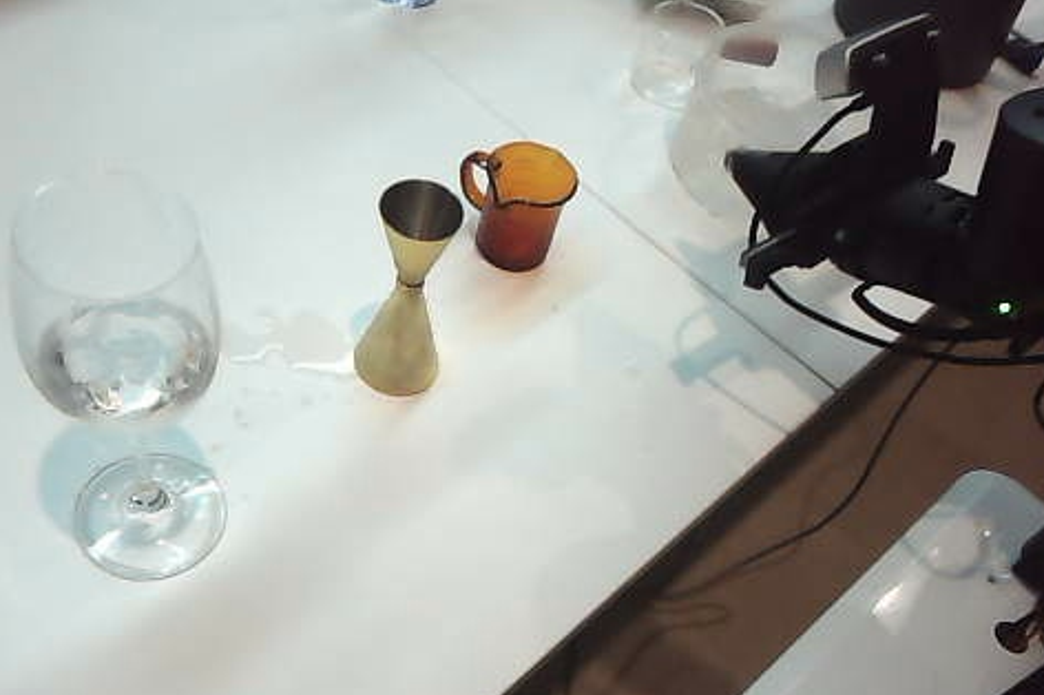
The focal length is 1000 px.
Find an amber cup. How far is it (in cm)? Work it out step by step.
Location: (534, 180)
Opposite edges: (510, 145), (539, 261)
Size in the image = √((539 - 510)² + (261 - 145)²) = 120 px
Actual size ≈ 7.5 cm
Depth = focal length × actual size / size in the image = 1000 × 7.5 / 120 = 62.5 cm
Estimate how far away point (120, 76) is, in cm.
70.4
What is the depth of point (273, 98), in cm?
71.8
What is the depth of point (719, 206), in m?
0.729
